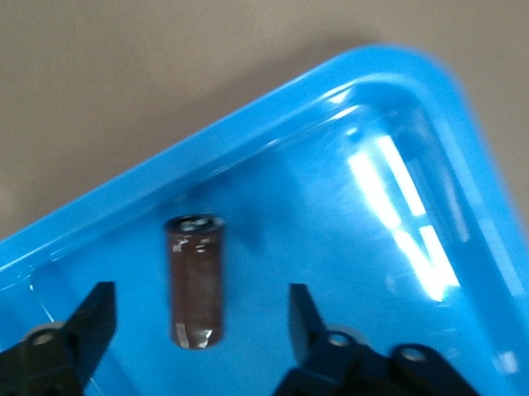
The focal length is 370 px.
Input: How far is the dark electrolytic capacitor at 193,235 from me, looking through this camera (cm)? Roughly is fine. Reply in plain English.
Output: Looking through the camera, the dark electrolytic capacitor at 193,235 is about 17 cm away.
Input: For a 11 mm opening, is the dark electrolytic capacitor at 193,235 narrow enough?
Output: nope
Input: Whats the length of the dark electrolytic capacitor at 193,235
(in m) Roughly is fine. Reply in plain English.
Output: Physically, the dark electrolytic capacitor at 193,235 is about 0.06 m in length.
